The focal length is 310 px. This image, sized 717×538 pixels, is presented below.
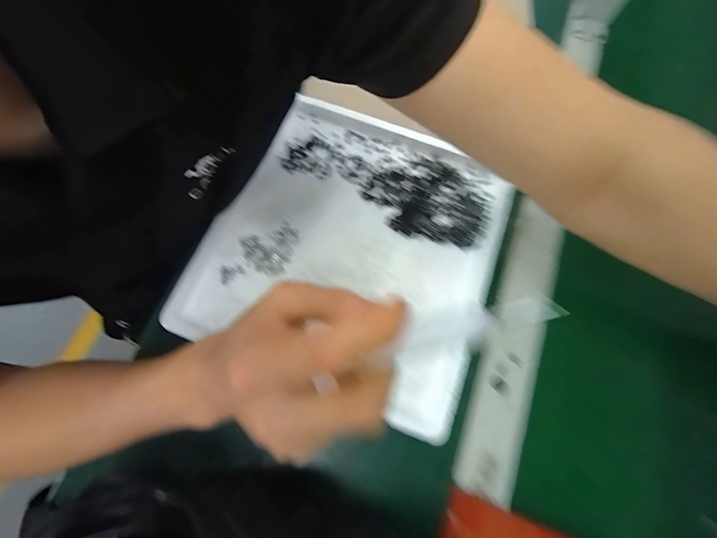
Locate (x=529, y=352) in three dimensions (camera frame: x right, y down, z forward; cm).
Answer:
(15.7, 7.7, 28.4)

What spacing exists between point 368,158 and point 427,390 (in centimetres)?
23.1

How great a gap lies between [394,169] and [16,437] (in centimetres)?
37.9

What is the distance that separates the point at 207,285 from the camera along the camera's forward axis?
0.913 feet

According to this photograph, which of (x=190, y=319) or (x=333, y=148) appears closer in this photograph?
(x=190, y=319)

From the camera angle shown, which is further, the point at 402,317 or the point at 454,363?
the point at 454,363

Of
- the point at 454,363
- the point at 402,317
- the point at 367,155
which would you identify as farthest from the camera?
the point at 367,155

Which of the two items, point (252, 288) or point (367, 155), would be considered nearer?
point (252, 288)

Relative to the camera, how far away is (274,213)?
303mm

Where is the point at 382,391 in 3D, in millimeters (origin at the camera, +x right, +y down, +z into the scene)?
(11, 57, 144)

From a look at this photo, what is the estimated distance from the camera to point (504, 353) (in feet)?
0.934

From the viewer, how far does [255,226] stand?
0.297m

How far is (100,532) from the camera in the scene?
0.182 meters

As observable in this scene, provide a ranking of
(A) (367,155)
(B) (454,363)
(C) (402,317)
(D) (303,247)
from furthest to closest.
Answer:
(A) (367,155) > (D) (303,247) > (B) (454,363) > (C) (402,317)

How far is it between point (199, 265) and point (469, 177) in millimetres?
278

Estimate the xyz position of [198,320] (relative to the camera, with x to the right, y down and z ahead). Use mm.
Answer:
(-138, 45, 267)

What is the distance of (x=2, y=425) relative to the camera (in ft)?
0.744

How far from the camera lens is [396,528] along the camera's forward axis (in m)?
0.225

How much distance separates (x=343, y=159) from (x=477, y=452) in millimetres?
300

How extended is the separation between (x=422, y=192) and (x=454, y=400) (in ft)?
0.641

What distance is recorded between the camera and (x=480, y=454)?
0.259 meters

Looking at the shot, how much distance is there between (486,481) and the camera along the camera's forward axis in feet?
0.831

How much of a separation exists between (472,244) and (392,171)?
0.110 m
